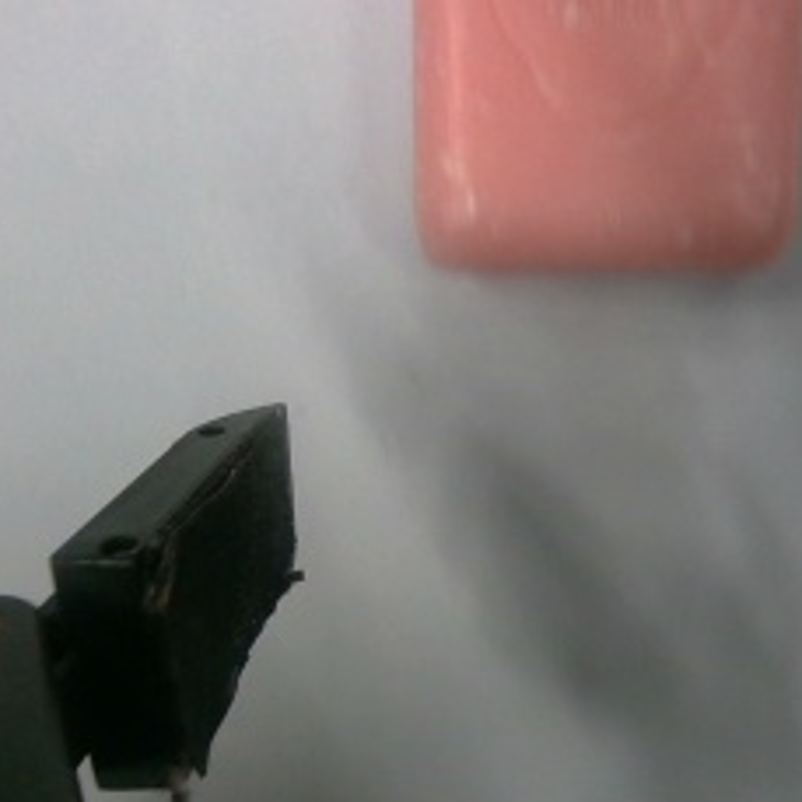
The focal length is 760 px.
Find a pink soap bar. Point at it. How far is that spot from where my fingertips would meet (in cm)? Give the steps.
Where the fingertips would meet: at (556, 464), depth ≈ 11.2 cm
Pink soap bar: at (607, 120), depth ≈ 10.0 cm
Forward = object depth − fingertip depth = 10.0 − 11.2 = -1.2 cm
Right of the fingertips ≈ 0.6 cm
Down from the fingertips ≈ -4.6 cm
Distance = √(forward² + right² + down²) = √((-1.2)² + 0.6² + (-4.6)²) = 4.8 cm
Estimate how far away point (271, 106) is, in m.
0.130
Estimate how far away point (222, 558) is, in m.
0.077
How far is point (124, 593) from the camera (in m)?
0.063
